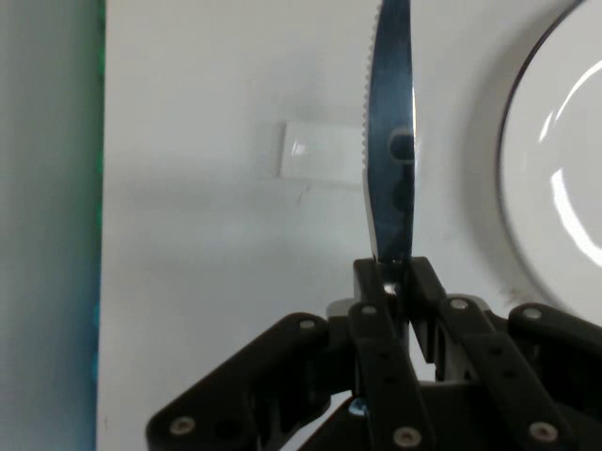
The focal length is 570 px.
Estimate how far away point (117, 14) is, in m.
0.33
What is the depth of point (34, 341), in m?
0.34
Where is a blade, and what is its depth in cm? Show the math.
Position in the image: (389, 107)
Opposite edges: (365, 130), (412, 131)
Size in the image = √((412 - 365)² + (131 - 130)²) = 47 px
True size ≈ 1.5 cm
Depth = focal length · true size / size in the image = 570 · 1.5 / 47 = 18.2 cm
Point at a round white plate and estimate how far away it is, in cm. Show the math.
Position in the image: (550, 147)
Opposite edges: (550, 31), (550, 295)
Size in the image = 295 - 31 = 264 px
True size ≈ 12.3 cm
Depth = focal length · true size / size in the image = 570 · 12.3 / 264 = 26.6 cm
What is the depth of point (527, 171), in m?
0.28
